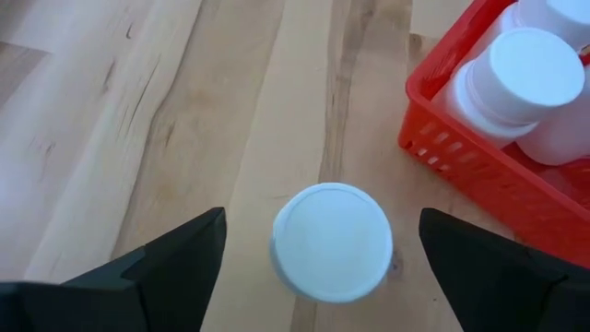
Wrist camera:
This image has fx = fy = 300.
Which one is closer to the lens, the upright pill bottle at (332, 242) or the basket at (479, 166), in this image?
upright pill bottle
